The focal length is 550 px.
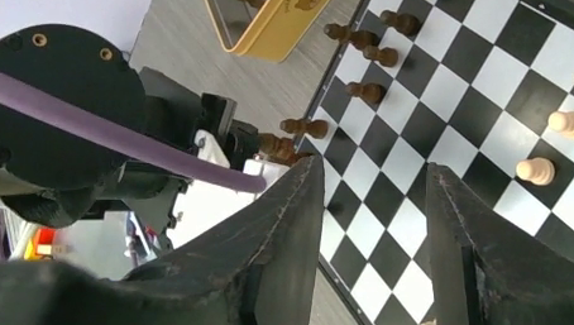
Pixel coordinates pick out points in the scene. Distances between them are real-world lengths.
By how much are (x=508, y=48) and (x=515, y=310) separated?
0.322m

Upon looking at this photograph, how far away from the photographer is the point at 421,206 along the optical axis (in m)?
0.384

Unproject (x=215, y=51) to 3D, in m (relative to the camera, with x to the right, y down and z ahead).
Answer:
(-0.084, -0.135, 0.675)

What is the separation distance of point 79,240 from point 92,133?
840mm

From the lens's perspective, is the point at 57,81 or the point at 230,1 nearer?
the point at 57,81

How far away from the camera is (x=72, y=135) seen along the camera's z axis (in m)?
0.196

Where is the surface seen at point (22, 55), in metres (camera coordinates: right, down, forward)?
(-0.085, -0.036, 0.193)

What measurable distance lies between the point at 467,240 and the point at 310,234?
4.3cm

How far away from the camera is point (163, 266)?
8.2cm

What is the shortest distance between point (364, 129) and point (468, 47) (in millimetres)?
113

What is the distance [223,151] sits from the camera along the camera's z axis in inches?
11.37

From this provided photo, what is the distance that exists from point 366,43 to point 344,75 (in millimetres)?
38

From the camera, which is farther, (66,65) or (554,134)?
(554,134)

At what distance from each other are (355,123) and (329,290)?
14.8 centimetres

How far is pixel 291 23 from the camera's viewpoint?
515 millimetres

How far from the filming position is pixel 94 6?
897mm

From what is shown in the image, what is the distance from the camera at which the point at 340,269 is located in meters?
0.450

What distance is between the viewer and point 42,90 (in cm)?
19.5

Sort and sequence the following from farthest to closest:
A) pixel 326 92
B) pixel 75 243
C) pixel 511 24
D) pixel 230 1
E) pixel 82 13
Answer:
pixel 75 243, pixel 82 13, pixel 230 1, pixel 326 92, pixel 511 24

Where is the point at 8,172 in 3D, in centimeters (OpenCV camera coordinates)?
(-8.6, 0.2, 18.9)

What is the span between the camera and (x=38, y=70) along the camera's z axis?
0.641ft

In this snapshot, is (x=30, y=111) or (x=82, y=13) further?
(x=82, y=13)

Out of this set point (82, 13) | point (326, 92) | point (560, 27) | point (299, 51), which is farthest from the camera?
point (82, 13)
